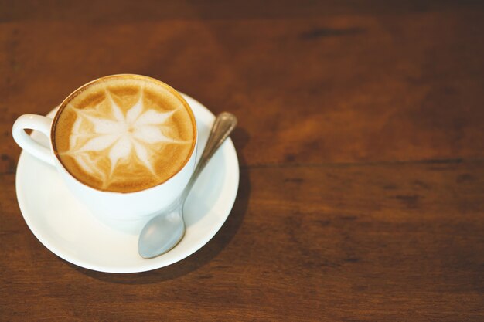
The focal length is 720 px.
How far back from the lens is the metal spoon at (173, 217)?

about 469 mm

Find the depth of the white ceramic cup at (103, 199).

about 432 mm

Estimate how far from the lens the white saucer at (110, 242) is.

about 463 mm

